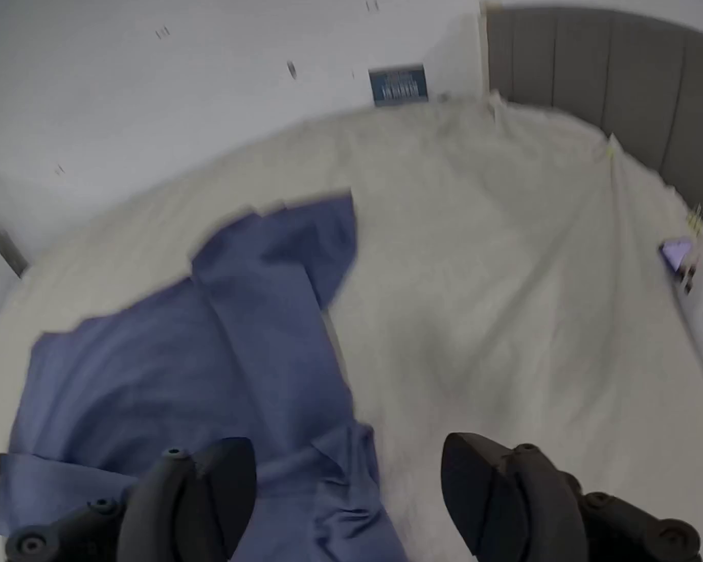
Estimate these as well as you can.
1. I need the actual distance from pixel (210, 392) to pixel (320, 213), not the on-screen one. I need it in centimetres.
20.3 centimetres.
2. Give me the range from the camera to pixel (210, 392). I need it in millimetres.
212 millimetres.
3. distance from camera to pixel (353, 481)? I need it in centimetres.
15.2 centimetres.
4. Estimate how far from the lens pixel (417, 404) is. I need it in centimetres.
18.0 centimetres.
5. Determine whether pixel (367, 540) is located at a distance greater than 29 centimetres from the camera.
No.
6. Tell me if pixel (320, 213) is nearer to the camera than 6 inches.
No.
